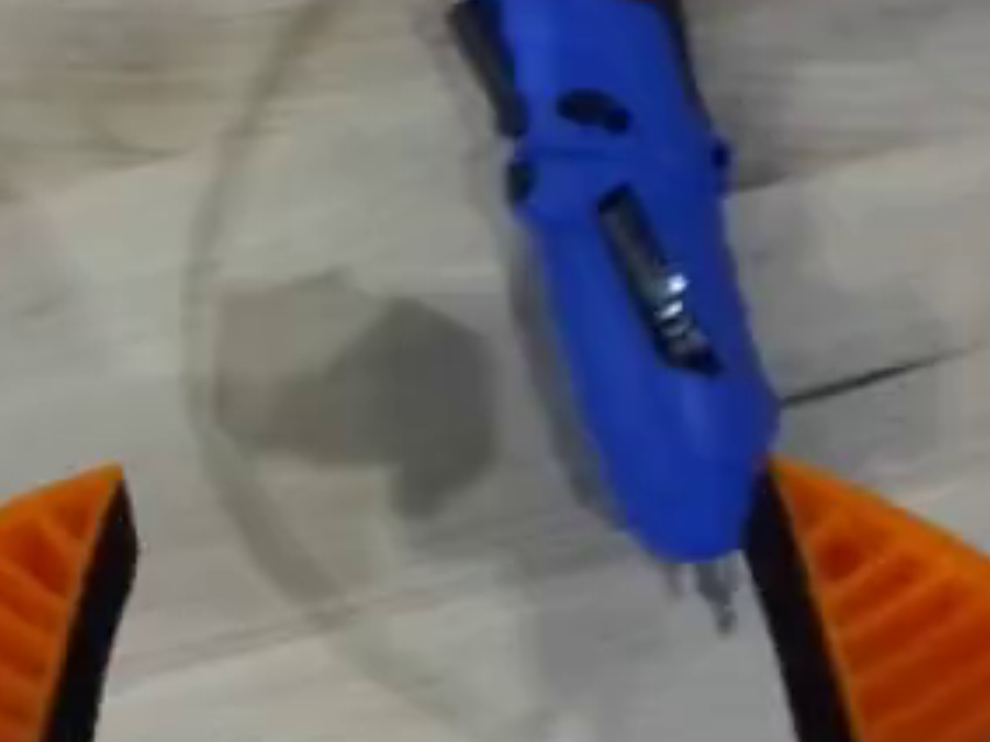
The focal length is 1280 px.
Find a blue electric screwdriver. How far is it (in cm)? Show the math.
Pixel: (568, 26)
Edge pixels: (518, 215), (726, 153)
Size in pixels = √((726 - 518)² + (215 - 153)²) = 217 px
Actual size ≈ 5.2 cm
Distance from the camera = focal length × actual size / size in pixels = 1280 × 5.2 / 217 = 30.7 cm
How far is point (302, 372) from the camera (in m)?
0.350
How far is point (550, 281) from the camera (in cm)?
31.5
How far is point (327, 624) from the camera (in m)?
0.363
